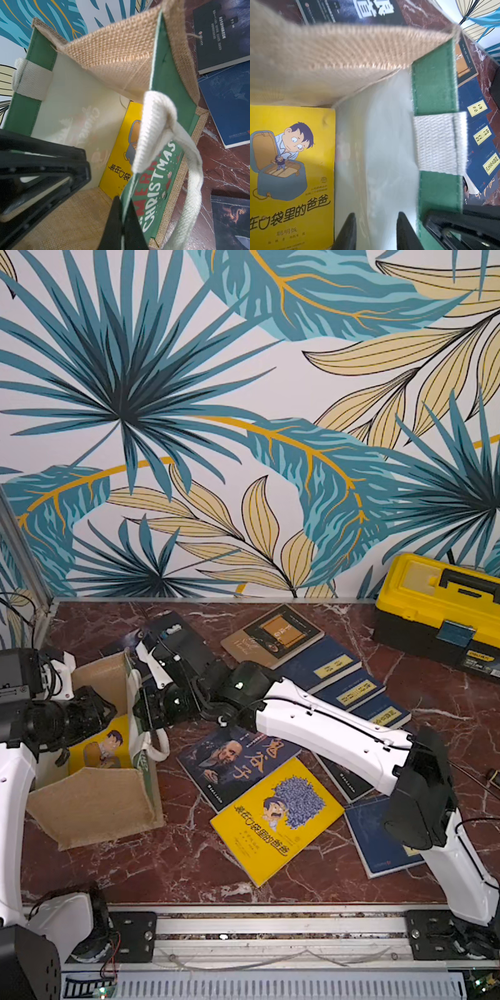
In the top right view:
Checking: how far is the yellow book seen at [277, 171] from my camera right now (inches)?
around 8.7 in
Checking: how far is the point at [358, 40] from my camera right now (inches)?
around 2.8 in
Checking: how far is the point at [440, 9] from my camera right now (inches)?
around 19.0 in
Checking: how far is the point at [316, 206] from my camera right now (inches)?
around 9.5 in
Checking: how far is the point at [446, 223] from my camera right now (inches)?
around 4.2 in
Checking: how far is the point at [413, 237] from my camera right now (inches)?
around 2.8 in
